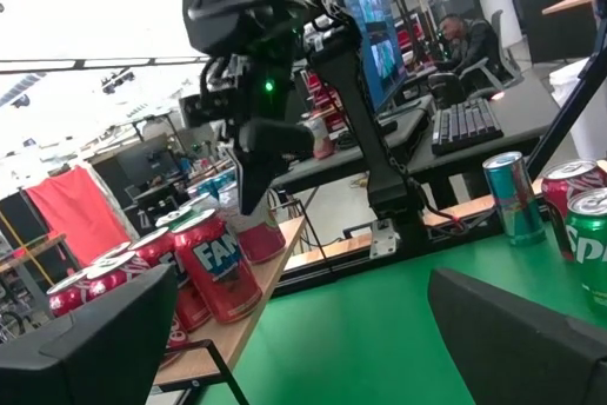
Question: Viewing this image upside down (turned, not mirrored), which side of the green can seen at (604, 218) is the Coca-Cola can seen at (109, 272) on, right or left?
Answer: right

Question: After mirroring the image horizontally, which of the two has the smaller x coordinate, the red Coke can seen at (154, 247) or the green can seen at (604, 218)?
Answer: the green can

Question: If the gripper visits the red Coke can seen at (154, 247) and then comes home, is the homeward part of the trip rightward as seen from the wrist camera?
Answer: yes

